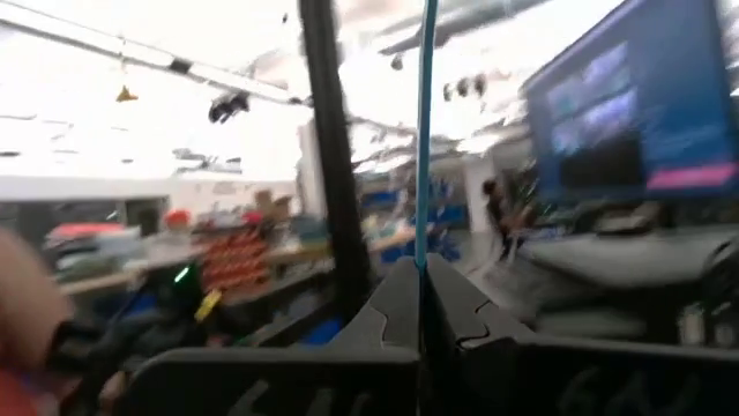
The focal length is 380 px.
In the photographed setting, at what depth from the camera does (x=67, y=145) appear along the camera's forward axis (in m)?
3.306

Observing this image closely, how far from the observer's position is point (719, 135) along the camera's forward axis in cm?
59.9

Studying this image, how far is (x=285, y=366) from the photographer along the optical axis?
0.035 m

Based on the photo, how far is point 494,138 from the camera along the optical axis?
4418 mm

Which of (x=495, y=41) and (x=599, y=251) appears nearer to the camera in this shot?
(x=599, y=251)

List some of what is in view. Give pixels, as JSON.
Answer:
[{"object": "light-blue spoon", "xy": [427, 138]}]

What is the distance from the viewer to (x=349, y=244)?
40.3 cm

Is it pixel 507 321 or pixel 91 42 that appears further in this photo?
pixel 91 42

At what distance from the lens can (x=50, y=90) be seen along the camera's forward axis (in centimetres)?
319.2

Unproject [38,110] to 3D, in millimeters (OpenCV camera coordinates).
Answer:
(-2843, -846, 3157)

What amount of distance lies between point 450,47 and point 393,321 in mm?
4342

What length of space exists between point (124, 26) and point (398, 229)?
248.9 centimetres

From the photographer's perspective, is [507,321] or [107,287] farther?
[107,287]

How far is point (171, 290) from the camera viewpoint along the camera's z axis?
0.477 m

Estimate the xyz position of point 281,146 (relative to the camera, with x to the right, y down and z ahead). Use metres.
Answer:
(-1.027, -0.714, 4.213)

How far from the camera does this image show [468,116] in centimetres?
439.8

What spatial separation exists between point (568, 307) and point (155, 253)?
259.5 cm

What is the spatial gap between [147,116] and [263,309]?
152.19 inches
